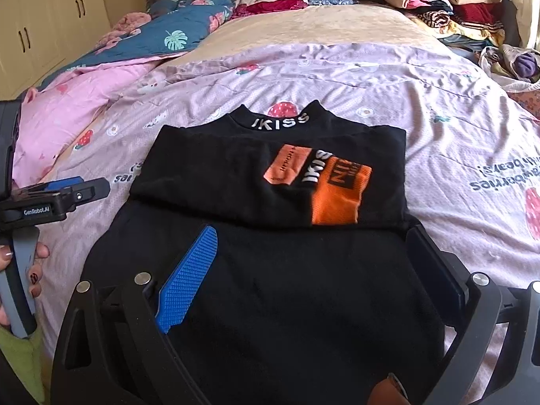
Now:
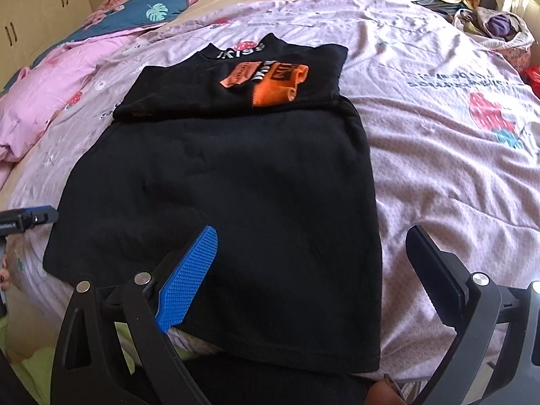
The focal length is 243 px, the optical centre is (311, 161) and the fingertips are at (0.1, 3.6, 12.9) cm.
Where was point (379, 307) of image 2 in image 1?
out of view
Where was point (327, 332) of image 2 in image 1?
out of view
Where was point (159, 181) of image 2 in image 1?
[206, 315]
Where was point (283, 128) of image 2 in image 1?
[352, 263]
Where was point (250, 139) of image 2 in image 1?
[315, 275]
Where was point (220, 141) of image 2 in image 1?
[277, 271]
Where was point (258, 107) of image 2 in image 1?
[317, 226]
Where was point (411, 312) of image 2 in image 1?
out of view
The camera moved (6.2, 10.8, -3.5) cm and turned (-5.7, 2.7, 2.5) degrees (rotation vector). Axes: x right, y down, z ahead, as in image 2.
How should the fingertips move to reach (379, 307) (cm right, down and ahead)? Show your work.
Match in image 1: out of view, so can't triangulate
Estimated depth ~ 14.7 cm
Right of the camera ~ 4.9 cm
Down from the camera ~ 10.5 cm
Offset = (right, down, depth) - fingertips = (4.9, 10.5, 14.7) - (0.1, 3.6, 12.9) = (4.8, 6.9, 1.8) cm
Between the fingers? no
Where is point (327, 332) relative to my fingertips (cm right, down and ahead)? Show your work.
Match in image 1: out of view, so can't triangulate
Estimated depth ~ 13.9 cm
Right of the camera ~ 1.2 cm
Down from the camera ~ 12.1 cm
Offset = (right, down, depth) - fingertips = (1.2, 12.1, 13.9) - (0.1, 3.6, 12.9) = (1.1, 8.5, 1.0) cm
Between the fingers? no
